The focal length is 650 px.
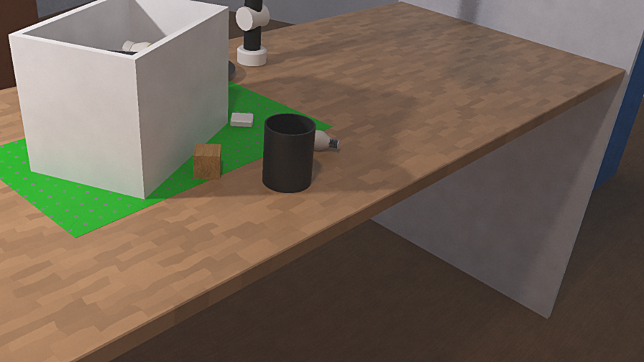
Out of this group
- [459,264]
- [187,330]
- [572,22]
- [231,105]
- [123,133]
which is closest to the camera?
[123,133]

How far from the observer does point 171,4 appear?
113.9cm

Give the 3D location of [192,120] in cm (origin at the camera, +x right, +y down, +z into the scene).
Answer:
(-21.4, -10.1, 108.3)

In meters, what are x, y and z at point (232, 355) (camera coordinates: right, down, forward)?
(-0.256, 0.501, 1.866)

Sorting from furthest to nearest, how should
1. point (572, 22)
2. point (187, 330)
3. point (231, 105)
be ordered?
point (187, 330) > point (572, 22) > point (231, 105)

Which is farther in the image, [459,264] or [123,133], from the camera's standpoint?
[459,264]

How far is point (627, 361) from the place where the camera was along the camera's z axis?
6.476 ft

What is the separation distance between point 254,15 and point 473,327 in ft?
3.952

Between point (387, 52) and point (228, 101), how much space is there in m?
0.525

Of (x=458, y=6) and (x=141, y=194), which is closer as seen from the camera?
(x=141, y=194)

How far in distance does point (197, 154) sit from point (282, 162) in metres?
0.138

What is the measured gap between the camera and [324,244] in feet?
7.782

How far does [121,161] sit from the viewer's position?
960 millimetres

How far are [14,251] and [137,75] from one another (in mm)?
282

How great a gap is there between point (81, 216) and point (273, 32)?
940 millimetres

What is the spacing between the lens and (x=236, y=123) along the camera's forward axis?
1213 millimetres

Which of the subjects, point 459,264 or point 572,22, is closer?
point 572,22

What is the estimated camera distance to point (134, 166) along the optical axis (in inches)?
37.66

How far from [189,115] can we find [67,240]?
29.4 cm

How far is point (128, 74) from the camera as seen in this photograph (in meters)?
0.884

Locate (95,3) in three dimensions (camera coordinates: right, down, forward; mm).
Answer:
(-374, -292, 1074)

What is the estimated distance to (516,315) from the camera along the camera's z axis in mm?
2116

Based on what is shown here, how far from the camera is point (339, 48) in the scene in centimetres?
166.0
